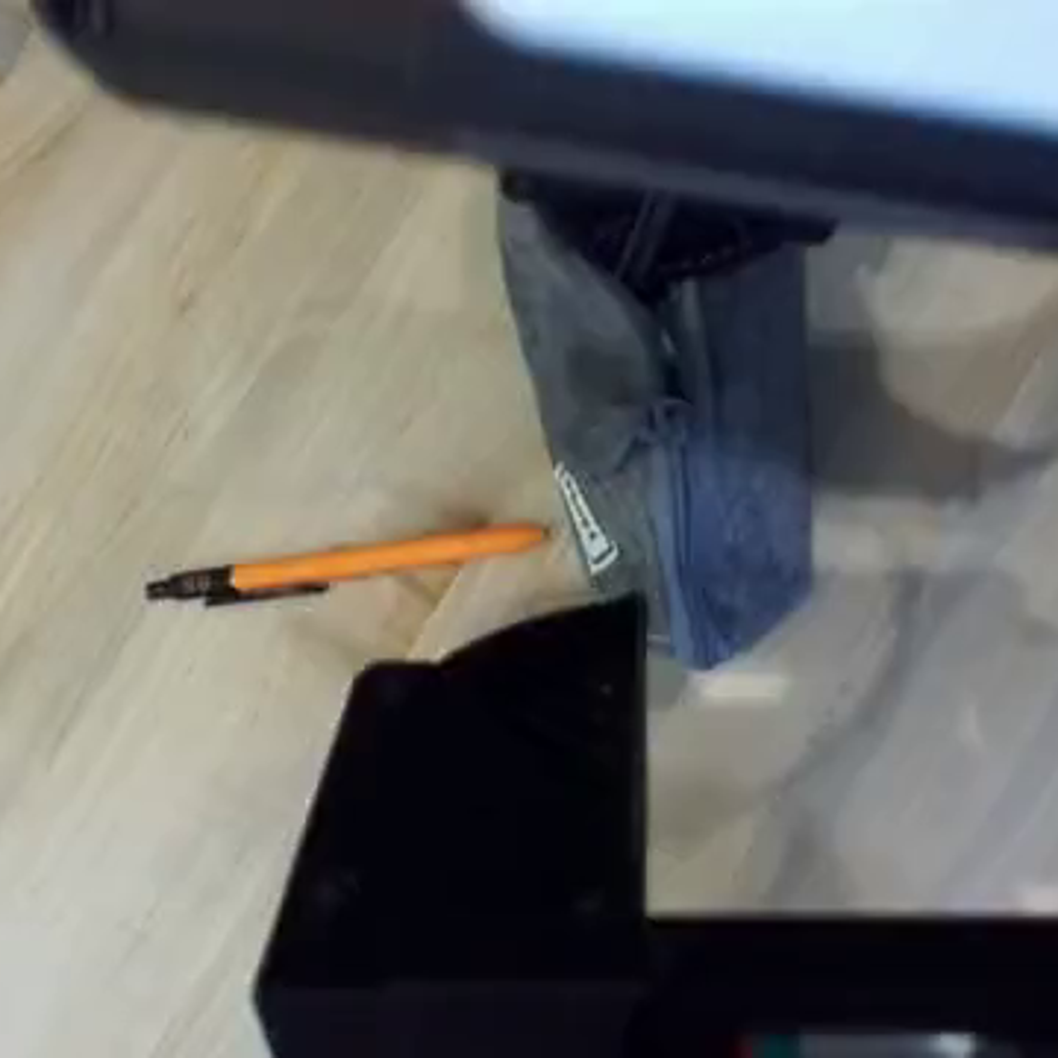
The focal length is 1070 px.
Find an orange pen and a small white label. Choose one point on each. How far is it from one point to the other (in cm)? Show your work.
Orange pen: at (277, 577), depth ≈ 38.3 cm
Small white label: at (595, 545), depth ≈ 34.7 cm
Difference in the image plane ≈ 11.6 cm
Depth difference = 38.3 - 34.7 = 3.6 cm
Total distance = sqrt(difference in the image plane^2 + depth difference^2) = sqrt(11.6^2 + 3.6^2) = 12.1 cm
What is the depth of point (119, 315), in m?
0.41
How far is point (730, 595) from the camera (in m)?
0.34
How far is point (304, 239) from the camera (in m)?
0.41
